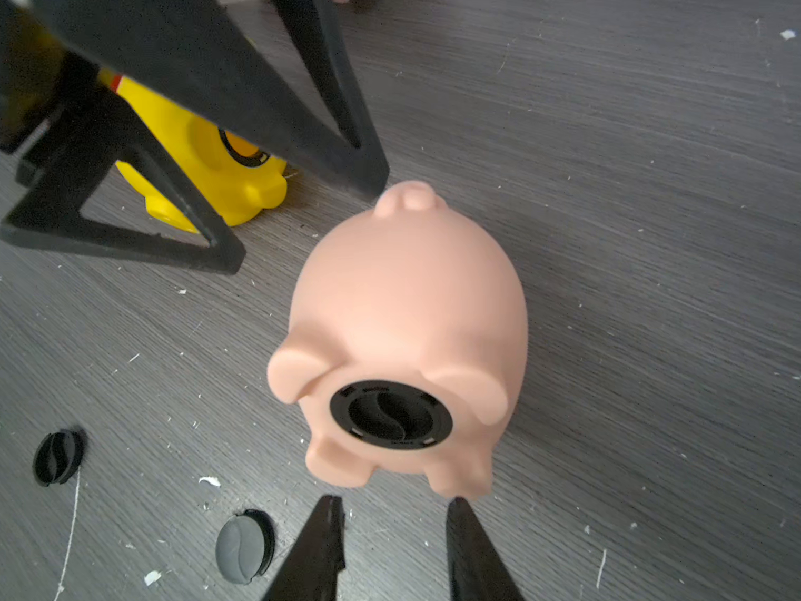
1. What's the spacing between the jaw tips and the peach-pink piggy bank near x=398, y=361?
3.8 centimetres, roughly.
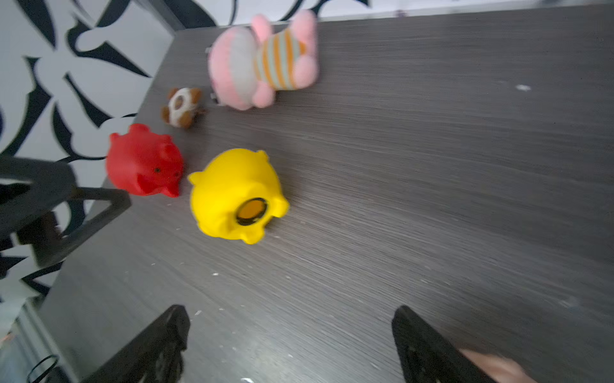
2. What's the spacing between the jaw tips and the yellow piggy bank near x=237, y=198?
16.1 centimetres, roughly.
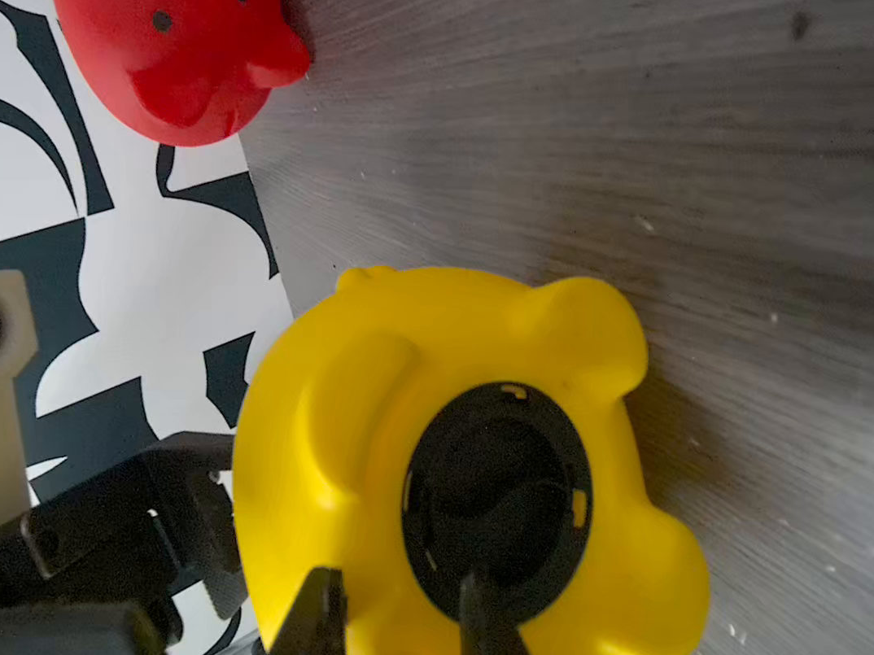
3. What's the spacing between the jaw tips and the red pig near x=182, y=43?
23.0 centimetres, roughly.
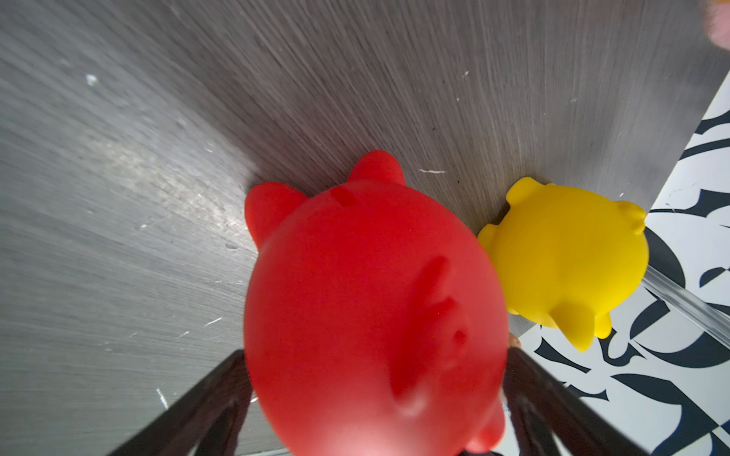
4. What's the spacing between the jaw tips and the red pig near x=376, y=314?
3.5 centimetres, roughly.
